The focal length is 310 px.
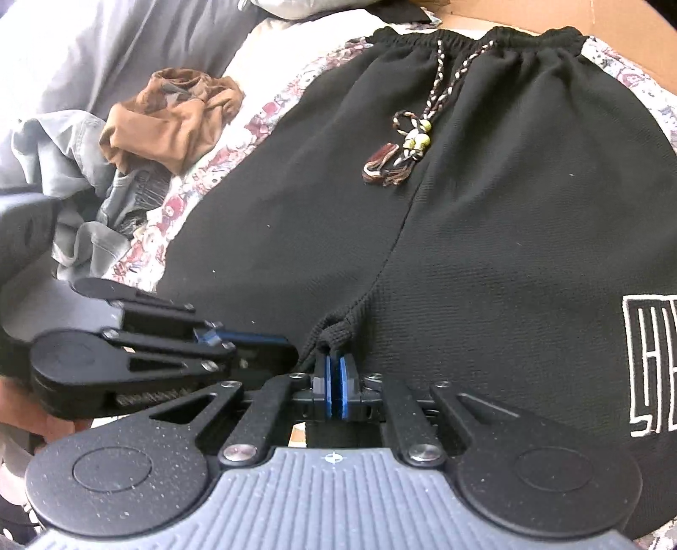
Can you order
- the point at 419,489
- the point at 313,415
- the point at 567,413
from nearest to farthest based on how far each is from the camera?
the point at 419,489
the point at 313,415
the point at 567,413

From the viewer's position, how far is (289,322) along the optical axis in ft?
0.70

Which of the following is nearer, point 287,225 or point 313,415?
point 313,415

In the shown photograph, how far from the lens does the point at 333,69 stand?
1.071ft

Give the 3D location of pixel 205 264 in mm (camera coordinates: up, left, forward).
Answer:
(22, 128, 288)

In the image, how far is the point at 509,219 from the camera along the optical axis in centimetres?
17.6

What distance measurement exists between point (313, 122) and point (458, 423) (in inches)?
12.94

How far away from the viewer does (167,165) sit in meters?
0.39

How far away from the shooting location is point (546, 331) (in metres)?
0.14

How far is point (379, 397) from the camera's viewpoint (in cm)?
9.2

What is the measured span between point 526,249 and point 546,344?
5.8 centimetres

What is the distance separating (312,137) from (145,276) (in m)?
0.27

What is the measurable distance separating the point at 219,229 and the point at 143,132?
0.25m

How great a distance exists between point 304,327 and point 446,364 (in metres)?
0.09

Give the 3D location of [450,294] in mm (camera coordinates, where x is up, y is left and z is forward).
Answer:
(-4, -65, 173)

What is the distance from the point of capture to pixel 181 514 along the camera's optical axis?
0.117ft

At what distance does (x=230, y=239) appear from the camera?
286 mm

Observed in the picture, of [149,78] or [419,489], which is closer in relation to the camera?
[419,489]

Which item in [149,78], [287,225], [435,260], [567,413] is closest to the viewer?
[567,413]

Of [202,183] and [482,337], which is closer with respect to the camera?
[482,337]

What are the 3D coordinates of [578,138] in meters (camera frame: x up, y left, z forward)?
(0.116, -0.187, 0.172)

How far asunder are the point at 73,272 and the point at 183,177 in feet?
0.85

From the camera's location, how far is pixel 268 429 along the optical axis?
2.50 inches
